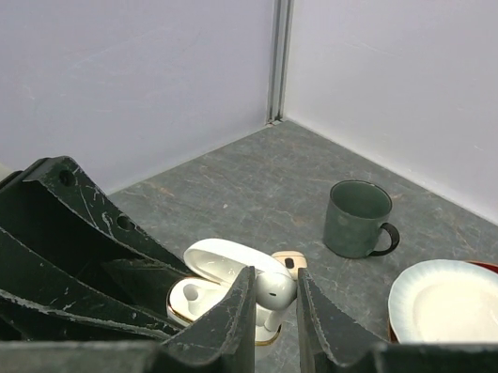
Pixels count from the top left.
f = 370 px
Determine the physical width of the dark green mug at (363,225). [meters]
0.087 m
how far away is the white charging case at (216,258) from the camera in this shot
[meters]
0.167 m
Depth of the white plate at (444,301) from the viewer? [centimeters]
48.1 cm
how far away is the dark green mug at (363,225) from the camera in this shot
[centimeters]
50.5 cm
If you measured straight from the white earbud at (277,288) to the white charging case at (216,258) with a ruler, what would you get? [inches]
1.4 in
